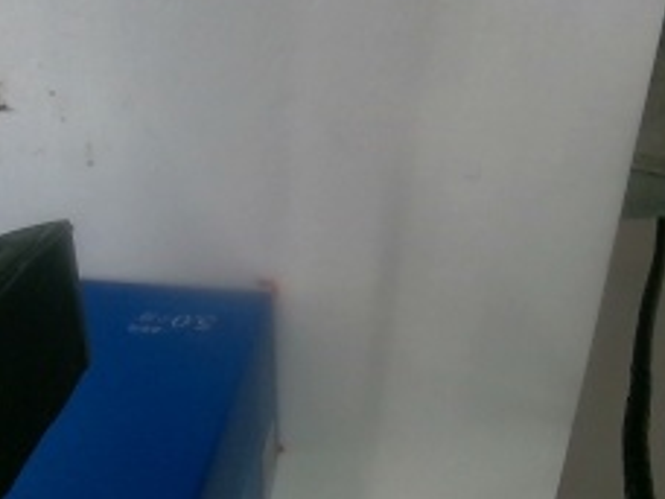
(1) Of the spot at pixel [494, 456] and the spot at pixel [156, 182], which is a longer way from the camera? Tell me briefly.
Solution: Looks like the spot at pixel [494, 456].
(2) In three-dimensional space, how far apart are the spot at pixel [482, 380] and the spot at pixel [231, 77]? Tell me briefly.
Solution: 17.6 cm or so.
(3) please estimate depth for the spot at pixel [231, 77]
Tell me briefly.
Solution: Depth: 24.5 cm.
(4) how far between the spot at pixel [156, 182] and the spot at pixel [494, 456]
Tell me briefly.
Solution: Around 20.7 cm.
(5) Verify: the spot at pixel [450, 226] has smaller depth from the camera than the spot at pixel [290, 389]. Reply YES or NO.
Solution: YES
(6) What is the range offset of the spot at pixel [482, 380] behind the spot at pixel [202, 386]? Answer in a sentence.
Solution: The spot at pixel [482, 380] is 6.8 cm farther back.
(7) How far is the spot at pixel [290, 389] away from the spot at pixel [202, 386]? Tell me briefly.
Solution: 8.7 cm or so.
